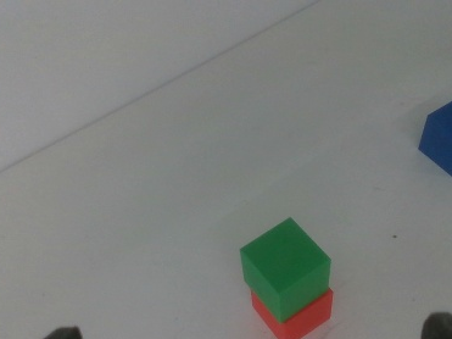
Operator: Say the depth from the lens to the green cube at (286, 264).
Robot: About 40.9 cm.
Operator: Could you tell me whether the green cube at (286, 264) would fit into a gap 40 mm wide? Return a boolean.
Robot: False
